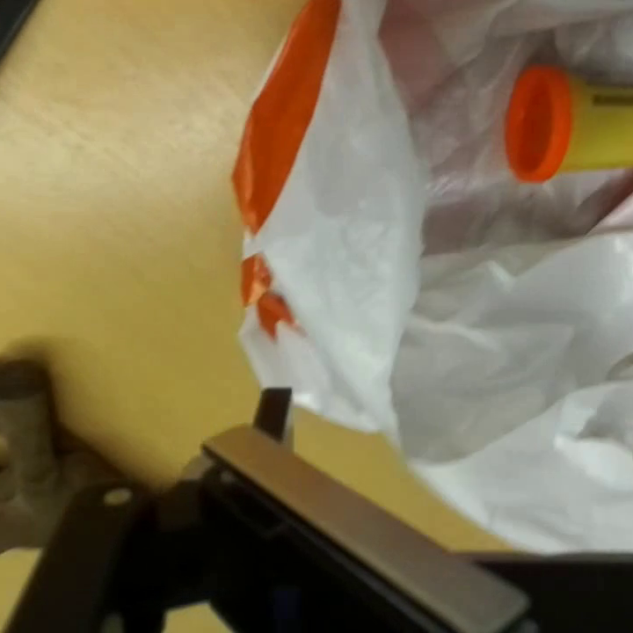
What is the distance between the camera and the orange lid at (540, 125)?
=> Depth: 0.297 m.
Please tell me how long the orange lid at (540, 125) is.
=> Around 0.050 m, longest side.
